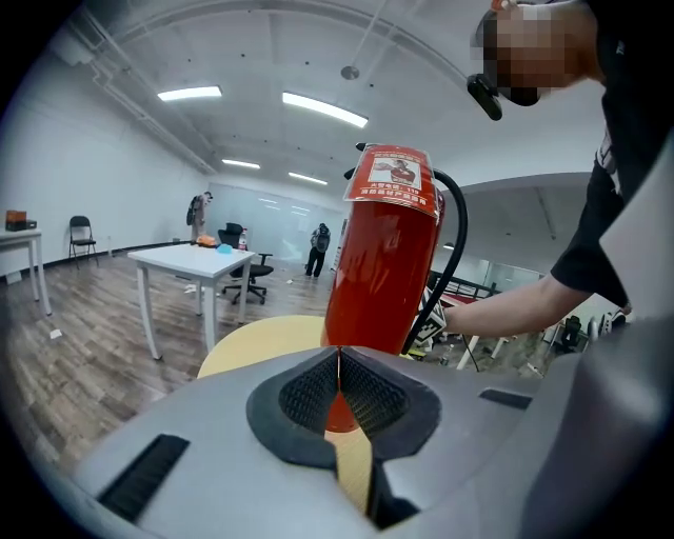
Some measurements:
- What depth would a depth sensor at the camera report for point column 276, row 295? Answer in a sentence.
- The distance between the camera and point column 276, row 295 comes out to 2.52 m.
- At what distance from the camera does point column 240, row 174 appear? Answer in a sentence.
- Point column 240, row 174 is at a depth of 4.81 m.
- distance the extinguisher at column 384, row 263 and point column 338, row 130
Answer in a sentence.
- Point column 338, row 130 lies at a distance from the extinguisher at column 384, row 263 of about 4.33 m.
